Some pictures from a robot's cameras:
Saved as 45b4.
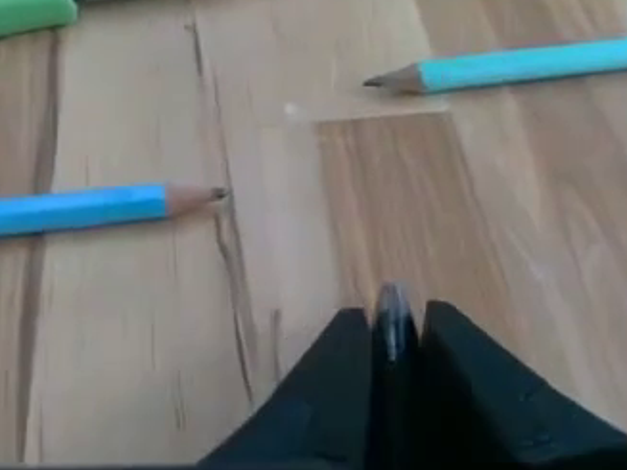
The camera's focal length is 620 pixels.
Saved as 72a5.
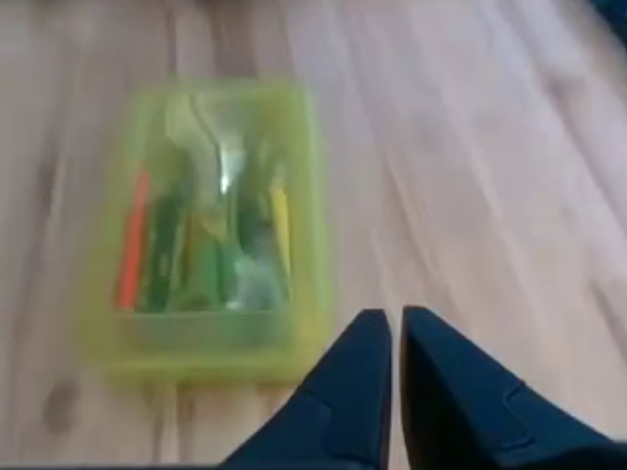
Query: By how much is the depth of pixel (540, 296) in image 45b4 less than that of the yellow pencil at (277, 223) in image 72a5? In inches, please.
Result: 12.0
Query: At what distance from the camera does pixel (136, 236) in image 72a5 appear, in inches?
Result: 16.1
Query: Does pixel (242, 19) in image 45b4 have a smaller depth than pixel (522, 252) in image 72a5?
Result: yes
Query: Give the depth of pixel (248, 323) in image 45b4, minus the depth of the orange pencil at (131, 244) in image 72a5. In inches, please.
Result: -11.8
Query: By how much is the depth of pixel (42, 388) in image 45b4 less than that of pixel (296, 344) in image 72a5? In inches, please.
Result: 10.4
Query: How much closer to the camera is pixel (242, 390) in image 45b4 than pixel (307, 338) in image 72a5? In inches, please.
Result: 10.5
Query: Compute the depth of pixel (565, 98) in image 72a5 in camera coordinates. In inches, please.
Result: 19.7
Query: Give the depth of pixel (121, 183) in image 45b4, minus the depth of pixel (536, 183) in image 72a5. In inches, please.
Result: -12.9
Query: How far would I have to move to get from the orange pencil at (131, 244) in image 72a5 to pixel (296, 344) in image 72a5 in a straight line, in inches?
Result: 5.1
